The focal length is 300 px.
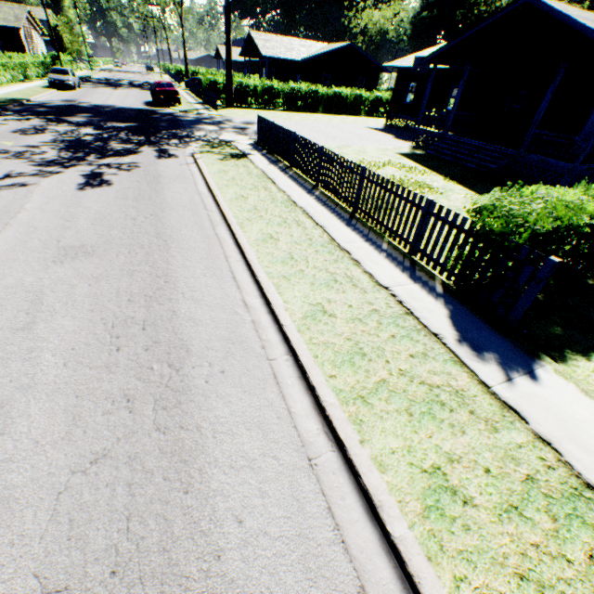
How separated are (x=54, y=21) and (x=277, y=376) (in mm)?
69117

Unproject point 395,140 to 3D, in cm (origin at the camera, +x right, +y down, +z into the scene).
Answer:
(704, -1113, 2114)

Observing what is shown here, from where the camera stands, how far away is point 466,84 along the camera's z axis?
2128 centimetres

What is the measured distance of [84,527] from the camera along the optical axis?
7.73 feet

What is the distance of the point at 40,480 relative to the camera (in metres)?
2.59

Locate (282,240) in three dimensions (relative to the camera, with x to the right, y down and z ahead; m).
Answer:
(-0.32, -1.23, 6.52)

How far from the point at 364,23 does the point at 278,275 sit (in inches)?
3861

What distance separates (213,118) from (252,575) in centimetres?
2492

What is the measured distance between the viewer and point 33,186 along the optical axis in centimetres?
797

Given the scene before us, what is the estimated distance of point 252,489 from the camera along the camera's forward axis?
269 centimetres

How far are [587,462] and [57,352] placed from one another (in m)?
6.12

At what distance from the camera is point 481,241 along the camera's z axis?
16.2 feet

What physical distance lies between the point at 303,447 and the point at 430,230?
4.93m

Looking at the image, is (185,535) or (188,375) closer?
(185,535)

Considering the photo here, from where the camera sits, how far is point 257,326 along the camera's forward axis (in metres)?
4.43

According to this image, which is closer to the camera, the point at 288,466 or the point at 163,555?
the point at 163,555

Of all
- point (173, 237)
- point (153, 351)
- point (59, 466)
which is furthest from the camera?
point (173, 237)

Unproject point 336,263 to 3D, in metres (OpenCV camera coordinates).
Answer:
(0.79, -0.68, 5.94)

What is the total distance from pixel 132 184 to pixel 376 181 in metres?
7.04

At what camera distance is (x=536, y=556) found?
2395mm

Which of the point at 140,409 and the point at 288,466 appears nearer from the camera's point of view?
the point at 288,466

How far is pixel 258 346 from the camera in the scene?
13.5ft

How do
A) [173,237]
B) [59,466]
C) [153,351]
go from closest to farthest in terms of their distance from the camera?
[59,466]
[153,351]
[173,237]
